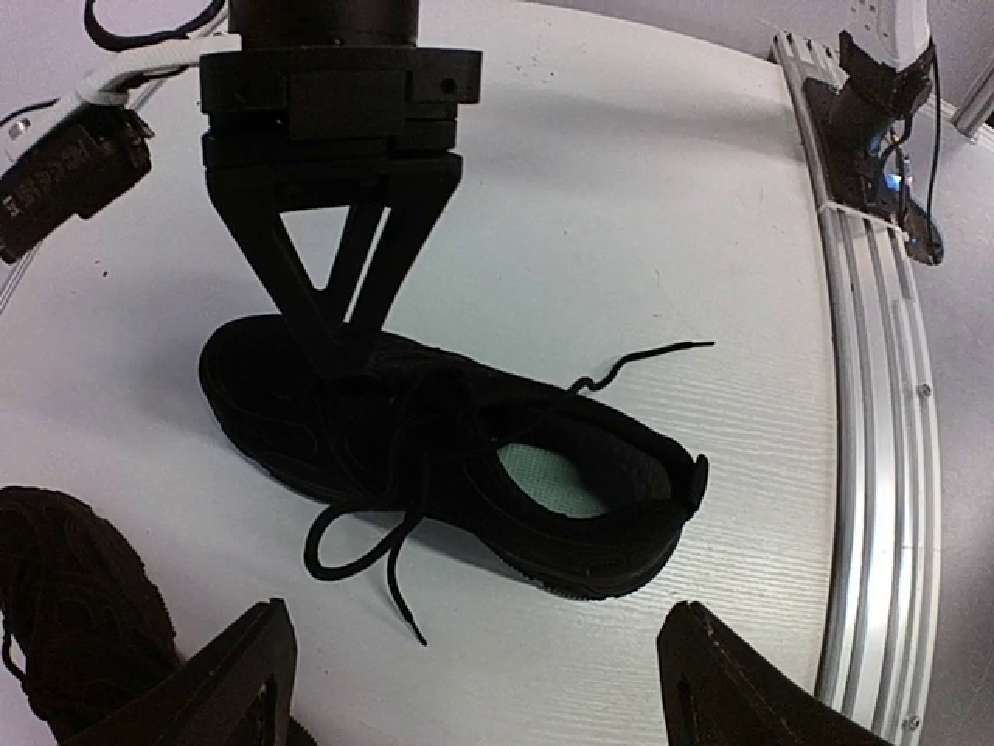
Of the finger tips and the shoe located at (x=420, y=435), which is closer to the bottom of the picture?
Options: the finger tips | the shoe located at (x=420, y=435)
the finger tips

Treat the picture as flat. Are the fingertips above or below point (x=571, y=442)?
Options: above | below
below

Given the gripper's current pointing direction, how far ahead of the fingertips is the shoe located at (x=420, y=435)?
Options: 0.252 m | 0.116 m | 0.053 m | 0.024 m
0.116 m

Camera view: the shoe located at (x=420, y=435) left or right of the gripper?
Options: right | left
left

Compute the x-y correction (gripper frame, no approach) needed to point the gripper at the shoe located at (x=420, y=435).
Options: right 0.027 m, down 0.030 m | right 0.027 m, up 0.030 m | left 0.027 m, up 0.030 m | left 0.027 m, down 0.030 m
left 0.027 m, down 0.030 m

